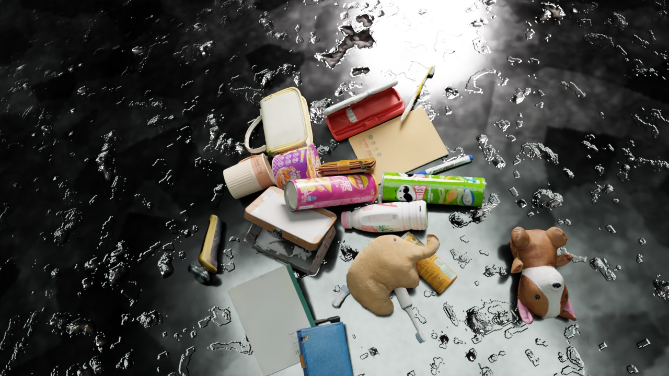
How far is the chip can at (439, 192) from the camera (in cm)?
111.5
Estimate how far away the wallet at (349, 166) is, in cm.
113.5
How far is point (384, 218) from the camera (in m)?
1.071
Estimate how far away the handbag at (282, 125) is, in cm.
123.4
